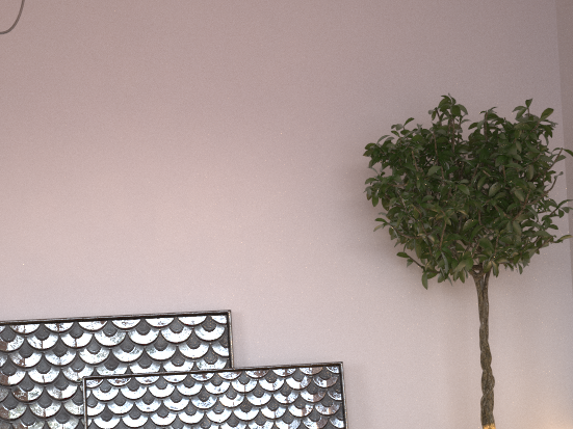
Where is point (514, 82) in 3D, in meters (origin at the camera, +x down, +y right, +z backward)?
(-0.56, 0.97, -4.10)

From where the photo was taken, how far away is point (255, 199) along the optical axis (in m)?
3.82

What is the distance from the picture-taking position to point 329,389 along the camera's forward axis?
3.62 m

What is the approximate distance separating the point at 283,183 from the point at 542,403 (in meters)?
1.45

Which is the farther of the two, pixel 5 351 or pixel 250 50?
pixel 250 50

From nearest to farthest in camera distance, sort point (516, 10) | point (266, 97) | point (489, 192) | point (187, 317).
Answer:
point (489, 192), point (187, 317), point (266, 97), point (516, 10)

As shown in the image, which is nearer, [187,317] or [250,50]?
[187,317]

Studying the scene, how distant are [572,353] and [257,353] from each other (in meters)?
1.37

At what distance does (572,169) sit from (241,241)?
1.44 meters

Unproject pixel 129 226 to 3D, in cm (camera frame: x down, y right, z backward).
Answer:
(5, -64, -371)

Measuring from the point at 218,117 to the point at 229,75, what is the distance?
0.18 metres

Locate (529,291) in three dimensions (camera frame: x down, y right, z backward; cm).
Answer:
(33, 103, -401)

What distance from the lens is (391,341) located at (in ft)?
12.7

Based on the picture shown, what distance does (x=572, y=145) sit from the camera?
159 inches

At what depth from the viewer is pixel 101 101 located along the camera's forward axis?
147 inches

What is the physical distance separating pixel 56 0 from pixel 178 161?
32.0 inches

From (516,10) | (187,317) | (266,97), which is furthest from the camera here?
(516,10)

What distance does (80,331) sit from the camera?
3.54 m

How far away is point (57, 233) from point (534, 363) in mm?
2074

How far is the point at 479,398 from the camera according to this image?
12.8 feet

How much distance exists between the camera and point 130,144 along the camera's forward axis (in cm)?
374

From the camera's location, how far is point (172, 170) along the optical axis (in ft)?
12.4
